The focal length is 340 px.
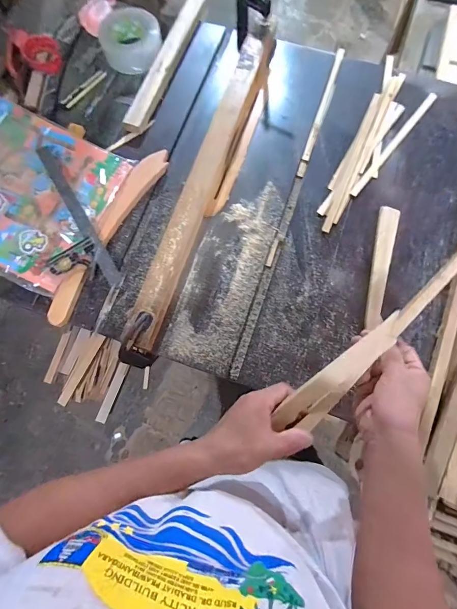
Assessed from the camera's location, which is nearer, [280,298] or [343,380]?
[343,380]

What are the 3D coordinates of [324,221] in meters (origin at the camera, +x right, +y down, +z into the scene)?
(0.188, -0.162, 0.658)

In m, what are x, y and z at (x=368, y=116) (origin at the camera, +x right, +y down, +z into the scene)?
(0.294, -0.396, 0.710)

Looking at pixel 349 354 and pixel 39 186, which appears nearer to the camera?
pixel 349 354

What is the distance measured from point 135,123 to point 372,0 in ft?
6.642

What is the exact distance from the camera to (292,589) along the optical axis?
0.272 metres

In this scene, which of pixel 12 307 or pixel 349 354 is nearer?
pixel 349 354

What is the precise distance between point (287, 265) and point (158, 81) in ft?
1.592

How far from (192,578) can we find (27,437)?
4.802 feet

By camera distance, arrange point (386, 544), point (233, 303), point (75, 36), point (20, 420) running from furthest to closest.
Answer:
point (20, 420) > point (75, 36) > point (233, 303) > point (386, 544)

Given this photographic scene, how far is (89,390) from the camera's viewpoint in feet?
4.629

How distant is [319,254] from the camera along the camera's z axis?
64.5cm

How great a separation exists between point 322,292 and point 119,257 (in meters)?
0.392

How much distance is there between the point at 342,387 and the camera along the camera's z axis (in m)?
0.414

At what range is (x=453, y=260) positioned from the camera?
48.1 cm

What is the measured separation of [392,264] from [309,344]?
0.730ft

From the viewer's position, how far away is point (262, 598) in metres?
0.258

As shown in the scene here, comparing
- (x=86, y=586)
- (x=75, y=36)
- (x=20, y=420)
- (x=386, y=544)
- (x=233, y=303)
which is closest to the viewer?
(x=86, y=586)

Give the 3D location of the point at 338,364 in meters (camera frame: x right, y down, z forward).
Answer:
(0.133, 0.073, 0.406)

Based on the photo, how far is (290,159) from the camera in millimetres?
699

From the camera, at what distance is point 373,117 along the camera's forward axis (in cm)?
70.8

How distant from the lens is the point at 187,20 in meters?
0.757

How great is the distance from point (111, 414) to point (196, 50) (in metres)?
1.296
